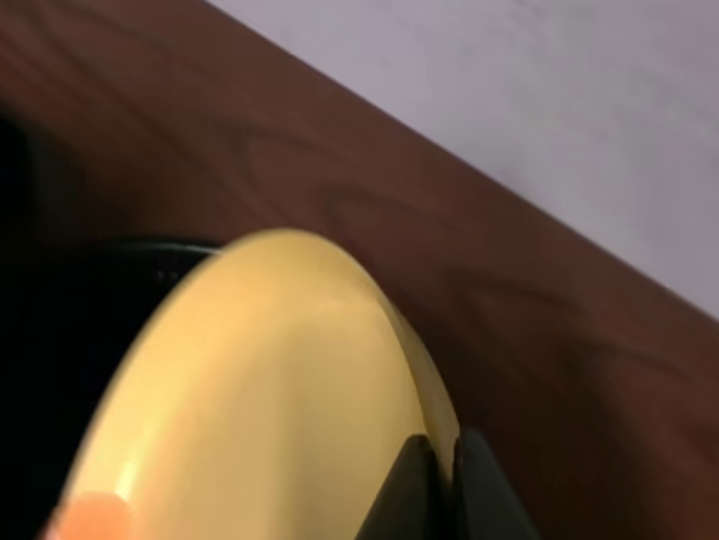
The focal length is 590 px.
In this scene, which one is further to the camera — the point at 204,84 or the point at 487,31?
the point at 204,84

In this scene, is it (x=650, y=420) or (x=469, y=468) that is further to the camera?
(x=650, y=420)

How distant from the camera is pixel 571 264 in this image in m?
0.440

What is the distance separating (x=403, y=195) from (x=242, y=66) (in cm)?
17.0

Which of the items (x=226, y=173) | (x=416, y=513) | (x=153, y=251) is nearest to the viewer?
(x=416, y=513)

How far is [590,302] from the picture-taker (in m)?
0.424

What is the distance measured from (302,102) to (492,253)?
0.192m

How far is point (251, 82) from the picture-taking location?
18.65 inches

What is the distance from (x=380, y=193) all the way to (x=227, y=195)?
108 mm

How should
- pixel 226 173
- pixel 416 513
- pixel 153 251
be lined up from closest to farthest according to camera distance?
pixel 416 513, pixel 153 251, pixel 226 173

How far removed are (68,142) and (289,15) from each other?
0.606 feet

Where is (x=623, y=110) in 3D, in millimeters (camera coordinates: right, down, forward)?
(165, -100, 349)

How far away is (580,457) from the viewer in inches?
14.17

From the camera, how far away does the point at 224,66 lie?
47.8cm

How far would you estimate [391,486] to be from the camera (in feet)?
0.246

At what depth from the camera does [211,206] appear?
1.337ft

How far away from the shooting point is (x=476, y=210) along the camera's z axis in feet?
1.478

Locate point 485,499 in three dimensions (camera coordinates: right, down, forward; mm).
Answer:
(15, 27, 69)

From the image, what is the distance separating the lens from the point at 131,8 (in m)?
0.492

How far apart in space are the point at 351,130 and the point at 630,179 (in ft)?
0.705

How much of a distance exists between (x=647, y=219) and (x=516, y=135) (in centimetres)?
11.0

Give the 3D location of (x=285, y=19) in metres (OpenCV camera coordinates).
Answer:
(-0.056, -0.195, 0.464)

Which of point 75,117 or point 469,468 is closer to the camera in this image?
point 469,468
